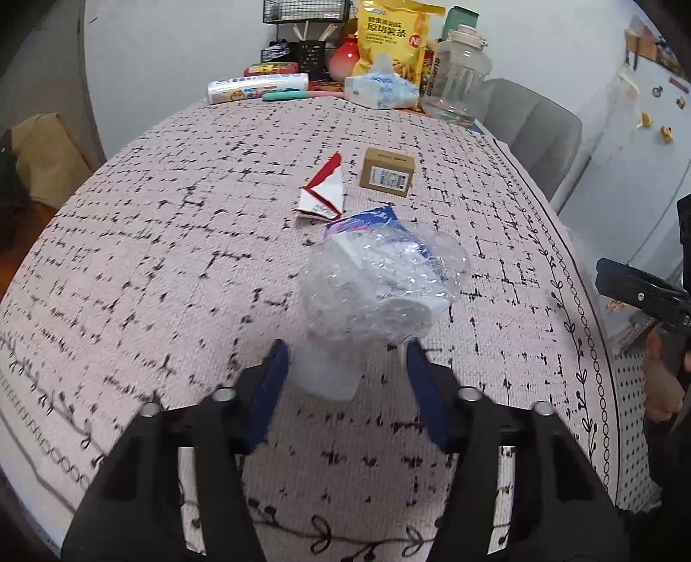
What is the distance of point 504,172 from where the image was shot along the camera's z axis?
333 mm

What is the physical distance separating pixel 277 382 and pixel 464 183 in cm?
29.2

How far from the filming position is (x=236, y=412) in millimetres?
68

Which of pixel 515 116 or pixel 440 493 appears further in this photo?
pixel 515 116

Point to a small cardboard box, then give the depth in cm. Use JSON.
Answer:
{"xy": [388, 172], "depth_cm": 22.0}

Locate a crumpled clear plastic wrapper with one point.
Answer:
[380, 277]

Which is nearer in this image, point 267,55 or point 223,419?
point 223,419

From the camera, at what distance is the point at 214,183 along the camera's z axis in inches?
8.72

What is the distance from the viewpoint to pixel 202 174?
231 mm

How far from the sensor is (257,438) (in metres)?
0.07

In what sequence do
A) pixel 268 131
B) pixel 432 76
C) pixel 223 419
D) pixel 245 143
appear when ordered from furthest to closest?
pixel 432 76 > pixel 268 131 > pixel 245 143 > pixel 223 419

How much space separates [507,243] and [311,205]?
0.18 meters

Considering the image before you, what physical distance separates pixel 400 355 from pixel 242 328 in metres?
0.09

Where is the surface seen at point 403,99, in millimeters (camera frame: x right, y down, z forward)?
(115, -347, 429)

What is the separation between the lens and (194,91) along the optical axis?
79.7 centimetres

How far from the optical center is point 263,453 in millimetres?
100

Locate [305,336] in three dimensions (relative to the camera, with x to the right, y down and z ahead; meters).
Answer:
(-0.021, 0.033, 0.142)

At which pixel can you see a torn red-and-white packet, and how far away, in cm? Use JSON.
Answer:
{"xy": [324, 190], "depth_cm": 21.1}

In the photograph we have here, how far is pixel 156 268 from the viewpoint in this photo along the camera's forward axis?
15.6 cm

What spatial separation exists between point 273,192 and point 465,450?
22.6 centimetres
